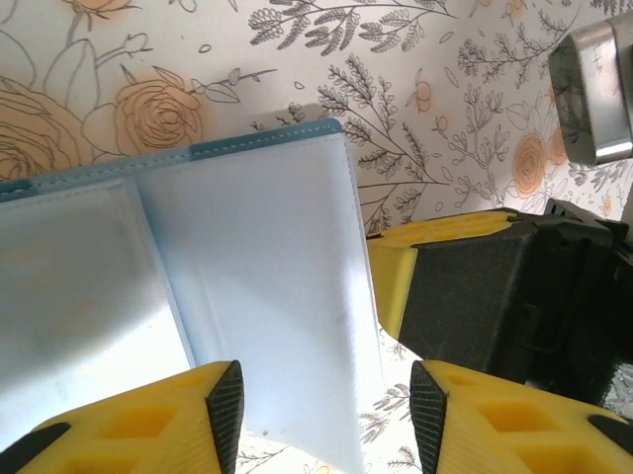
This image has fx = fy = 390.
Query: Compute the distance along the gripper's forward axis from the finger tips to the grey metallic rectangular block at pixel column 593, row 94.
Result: 48 mm
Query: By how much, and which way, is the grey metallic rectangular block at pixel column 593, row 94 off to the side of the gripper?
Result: 77 mm right
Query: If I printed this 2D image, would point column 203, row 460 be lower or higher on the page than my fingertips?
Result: lower
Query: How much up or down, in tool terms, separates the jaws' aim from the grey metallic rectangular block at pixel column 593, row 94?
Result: 61 mm up
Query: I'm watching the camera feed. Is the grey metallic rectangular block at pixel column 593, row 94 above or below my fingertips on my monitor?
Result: above
